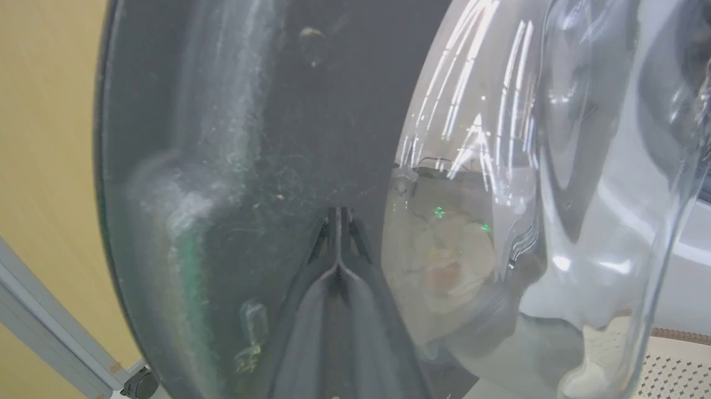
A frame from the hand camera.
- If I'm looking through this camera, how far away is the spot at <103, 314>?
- 33.3 cm
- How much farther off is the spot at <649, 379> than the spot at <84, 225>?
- 14.8 cm
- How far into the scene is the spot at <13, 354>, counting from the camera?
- 28.3 cm
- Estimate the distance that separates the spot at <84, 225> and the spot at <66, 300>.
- 9.0 cm
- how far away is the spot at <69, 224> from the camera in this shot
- 28.6 cm
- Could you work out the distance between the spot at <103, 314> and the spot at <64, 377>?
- 8.9 cm
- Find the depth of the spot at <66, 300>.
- 30.4 cm
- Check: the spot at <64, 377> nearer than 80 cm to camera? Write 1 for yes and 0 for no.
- 1
